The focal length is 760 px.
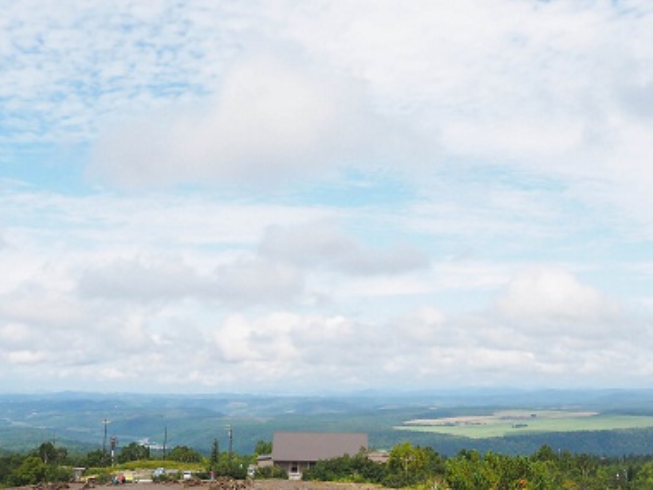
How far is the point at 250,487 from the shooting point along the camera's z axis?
5173cm

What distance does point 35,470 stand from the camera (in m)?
72.6

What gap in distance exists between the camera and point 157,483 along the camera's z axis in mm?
58902

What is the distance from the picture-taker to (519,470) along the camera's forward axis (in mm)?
39593

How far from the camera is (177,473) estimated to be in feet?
251

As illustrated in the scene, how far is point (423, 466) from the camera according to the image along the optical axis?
71.2 m

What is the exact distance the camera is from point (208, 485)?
55019 millimetres
